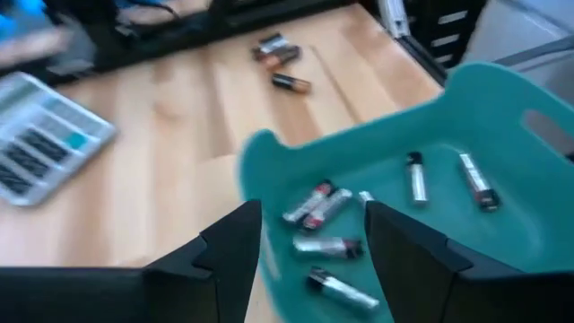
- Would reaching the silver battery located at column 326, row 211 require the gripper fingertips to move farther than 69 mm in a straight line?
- yes
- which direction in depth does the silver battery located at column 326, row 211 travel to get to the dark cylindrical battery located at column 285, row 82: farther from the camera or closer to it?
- farther
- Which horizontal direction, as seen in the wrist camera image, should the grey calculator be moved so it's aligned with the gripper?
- right
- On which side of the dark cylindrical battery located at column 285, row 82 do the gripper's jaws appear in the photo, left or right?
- right
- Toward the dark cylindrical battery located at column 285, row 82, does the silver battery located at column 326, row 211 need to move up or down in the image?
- up
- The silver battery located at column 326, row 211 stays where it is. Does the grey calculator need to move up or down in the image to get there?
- down
